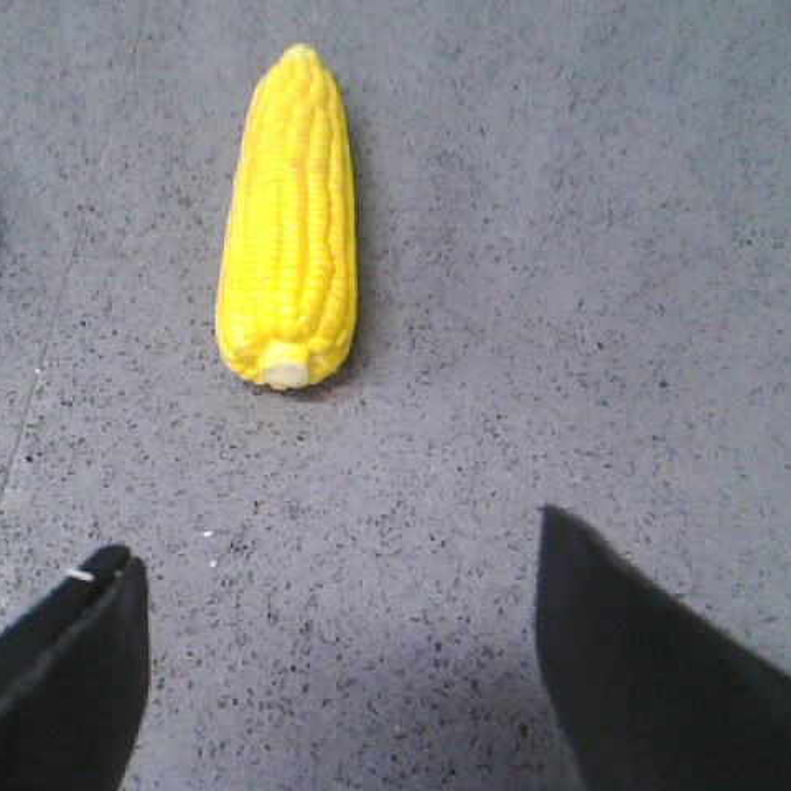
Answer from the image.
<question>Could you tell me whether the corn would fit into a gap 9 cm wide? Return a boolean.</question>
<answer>True</answer>
